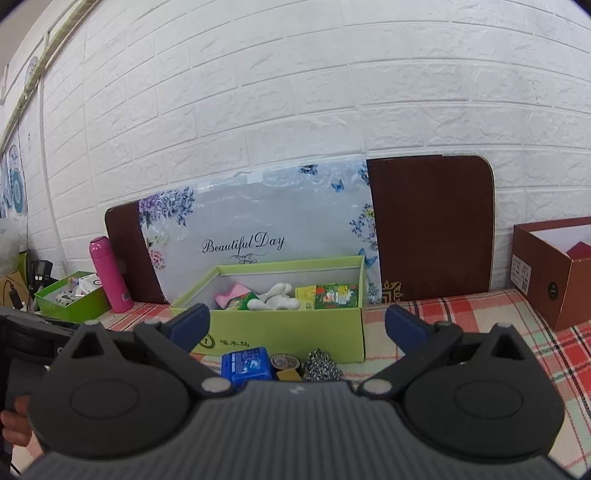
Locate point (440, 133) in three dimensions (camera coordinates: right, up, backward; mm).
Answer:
(238, 174, -385)

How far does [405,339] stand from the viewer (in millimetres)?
106

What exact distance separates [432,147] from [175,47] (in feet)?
1.809

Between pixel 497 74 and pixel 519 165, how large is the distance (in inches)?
6.65

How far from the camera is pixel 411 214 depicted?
41.4 centimetres

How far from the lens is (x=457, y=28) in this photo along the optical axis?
1.022 feet

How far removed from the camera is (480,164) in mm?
361

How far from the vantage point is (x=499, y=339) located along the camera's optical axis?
0.220 feet

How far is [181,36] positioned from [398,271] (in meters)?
0.646

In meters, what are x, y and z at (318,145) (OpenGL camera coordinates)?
(0.038, 0.157, -0.444)

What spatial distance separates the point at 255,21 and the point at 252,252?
448 mm

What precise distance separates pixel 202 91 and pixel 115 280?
494 millimetres

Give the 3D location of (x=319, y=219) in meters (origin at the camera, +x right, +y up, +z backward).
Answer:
(0.039, 0.032, -0.454)

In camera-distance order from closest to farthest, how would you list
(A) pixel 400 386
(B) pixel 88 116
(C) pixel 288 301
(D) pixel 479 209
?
(A) pixel 400 386
(C) pixel 288 301
(D) pixel 479 209
(B) pixel 88 116

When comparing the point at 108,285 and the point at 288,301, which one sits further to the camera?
the point at 108,285

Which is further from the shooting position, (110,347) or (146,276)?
(146,276)

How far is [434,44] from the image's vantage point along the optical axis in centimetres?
33.6

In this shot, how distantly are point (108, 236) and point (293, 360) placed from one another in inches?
23.74

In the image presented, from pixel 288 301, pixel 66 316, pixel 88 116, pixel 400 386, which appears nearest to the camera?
pixel 400 386

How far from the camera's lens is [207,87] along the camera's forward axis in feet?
1.495

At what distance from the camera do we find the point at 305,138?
44.6cm

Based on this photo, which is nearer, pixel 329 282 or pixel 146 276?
pixel 329 282

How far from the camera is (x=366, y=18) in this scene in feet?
1.149
